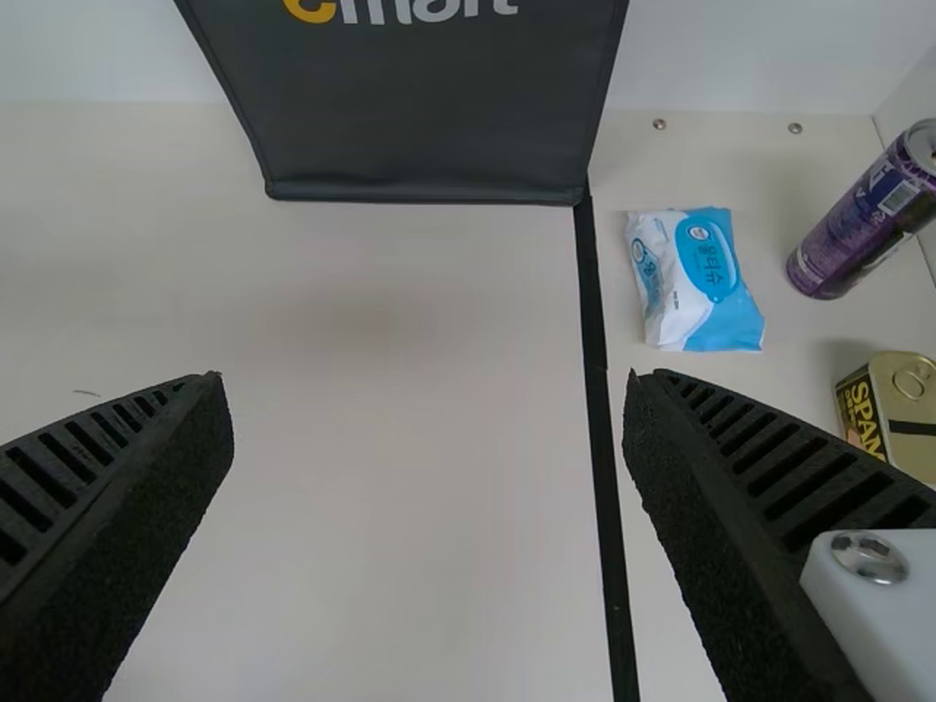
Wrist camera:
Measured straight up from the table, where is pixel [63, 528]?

14.0 in

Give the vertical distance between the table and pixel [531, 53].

6.2 in

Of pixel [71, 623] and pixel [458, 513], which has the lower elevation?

Pixel [458, 513]

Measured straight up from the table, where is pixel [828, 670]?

14.5 in

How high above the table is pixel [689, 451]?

13.6 in

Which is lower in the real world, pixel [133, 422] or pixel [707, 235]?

Pixel [707, 235]

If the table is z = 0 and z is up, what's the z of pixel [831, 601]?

14.4 in

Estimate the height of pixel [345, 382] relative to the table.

0.0 in

